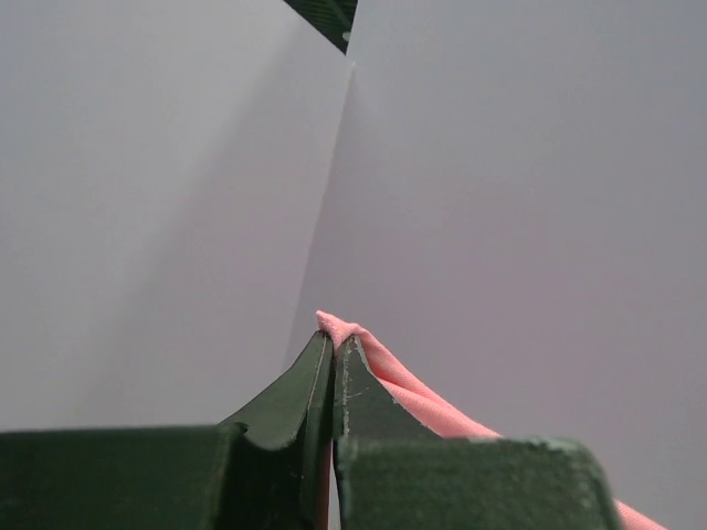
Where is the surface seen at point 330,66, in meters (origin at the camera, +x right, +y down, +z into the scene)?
(-0.055, -0.375, 0.795)

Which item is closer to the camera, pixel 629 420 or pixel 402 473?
pixel 402 473

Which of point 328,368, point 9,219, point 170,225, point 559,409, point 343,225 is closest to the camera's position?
point 328,368

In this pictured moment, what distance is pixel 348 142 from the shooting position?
818 mm

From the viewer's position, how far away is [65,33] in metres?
0.49

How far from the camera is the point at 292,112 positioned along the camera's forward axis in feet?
2.46

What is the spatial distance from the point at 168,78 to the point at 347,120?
0.34 m

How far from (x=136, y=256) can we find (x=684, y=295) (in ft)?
2.33

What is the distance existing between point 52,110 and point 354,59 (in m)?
0.52

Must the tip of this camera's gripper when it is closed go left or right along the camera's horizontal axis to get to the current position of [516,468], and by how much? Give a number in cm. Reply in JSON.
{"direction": "right", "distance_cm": 2.0}

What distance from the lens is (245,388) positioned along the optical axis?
2.619 feet

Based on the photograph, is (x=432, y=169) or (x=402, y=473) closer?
(x=402, y=473)

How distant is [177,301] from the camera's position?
663mm

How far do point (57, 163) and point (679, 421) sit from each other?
81.3 centimetres

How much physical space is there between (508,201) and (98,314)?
1.972ft

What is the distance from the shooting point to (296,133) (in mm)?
766

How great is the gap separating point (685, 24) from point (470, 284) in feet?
1.38

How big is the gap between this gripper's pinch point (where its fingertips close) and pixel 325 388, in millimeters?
52

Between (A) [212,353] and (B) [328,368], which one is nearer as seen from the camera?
(B) [328,368]

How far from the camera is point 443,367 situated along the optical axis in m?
0.70

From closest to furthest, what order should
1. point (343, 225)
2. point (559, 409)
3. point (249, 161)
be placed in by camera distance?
point (559, 409) < point (249, 161) < point (343, 225)

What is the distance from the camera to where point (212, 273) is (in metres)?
0.70

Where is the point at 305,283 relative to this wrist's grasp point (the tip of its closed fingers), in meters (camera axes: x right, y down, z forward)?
(-0.102, 0.005, 0.716)

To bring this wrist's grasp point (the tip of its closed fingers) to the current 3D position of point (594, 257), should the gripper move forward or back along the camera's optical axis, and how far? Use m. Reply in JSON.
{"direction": "forward", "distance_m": 0.418}

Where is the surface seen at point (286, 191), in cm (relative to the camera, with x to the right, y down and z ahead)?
(-13.3, -13.9, 77.7)

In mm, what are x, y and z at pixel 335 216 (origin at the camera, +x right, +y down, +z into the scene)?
(-49, -99, 831)

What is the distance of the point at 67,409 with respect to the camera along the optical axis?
22.71 inches
